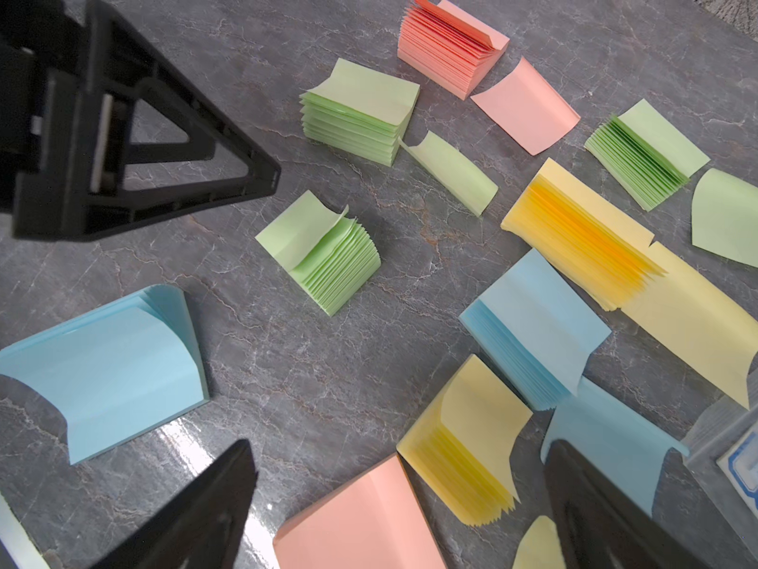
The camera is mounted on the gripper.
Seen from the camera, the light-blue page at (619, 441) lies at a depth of 0.220 m.
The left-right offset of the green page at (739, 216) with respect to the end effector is 0.296 m right.
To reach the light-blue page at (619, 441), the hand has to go right.
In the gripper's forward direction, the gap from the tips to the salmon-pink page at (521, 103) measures 0.280 m.
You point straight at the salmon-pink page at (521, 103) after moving 0.114 m right and 0.089 m up.
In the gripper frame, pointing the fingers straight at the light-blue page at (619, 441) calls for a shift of 0.150 m right and 0.105 m down.
